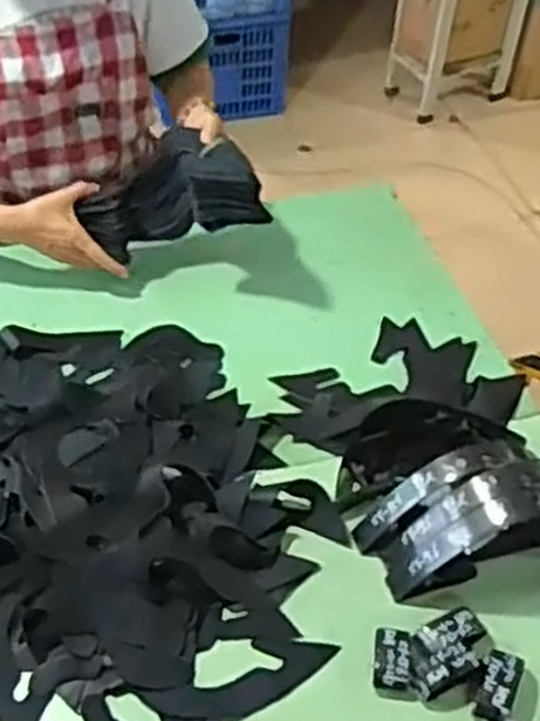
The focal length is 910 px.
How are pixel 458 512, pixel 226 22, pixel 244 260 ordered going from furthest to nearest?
pixel 226 22 > pixel 244 260 > pixel 458 512

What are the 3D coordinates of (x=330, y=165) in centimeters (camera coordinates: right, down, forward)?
(16.6, -54.6, 279.7)

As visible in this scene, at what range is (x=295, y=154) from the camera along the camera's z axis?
2.85 metres

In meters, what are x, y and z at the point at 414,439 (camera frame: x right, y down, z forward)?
(0.167, 0.095, 1.090)

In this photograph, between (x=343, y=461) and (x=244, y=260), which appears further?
(x=244, y=260)

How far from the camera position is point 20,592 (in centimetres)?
88.5

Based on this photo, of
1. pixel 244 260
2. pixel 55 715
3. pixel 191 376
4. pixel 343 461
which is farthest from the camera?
pixel 244 260

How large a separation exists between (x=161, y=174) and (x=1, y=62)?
0.24 metres

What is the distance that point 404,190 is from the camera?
2.67 meters

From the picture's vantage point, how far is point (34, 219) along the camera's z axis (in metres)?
1.23

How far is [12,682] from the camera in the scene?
85.1 cm

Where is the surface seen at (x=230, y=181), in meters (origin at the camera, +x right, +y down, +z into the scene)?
(-0.053, -0.217, 1.184)

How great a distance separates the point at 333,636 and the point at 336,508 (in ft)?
0.52

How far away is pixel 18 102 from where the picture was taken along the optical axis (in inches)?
49.12

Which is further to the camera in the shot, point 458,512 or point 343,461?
point 343,461

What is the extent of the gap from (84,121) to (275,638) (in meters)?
0.76

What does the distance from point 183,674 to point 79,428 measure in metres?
0.33

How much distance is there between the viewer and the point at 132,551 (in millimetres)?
913

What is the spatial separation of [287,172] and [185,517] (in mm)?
1897

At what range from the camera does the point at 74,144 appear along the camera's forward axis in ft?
4.32

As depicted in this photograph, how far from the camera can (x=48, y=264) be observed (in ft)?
4.68

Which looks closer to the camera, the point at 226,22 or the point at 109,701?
the point at 109,701

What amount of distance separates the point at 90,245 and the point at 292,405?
1.131ft
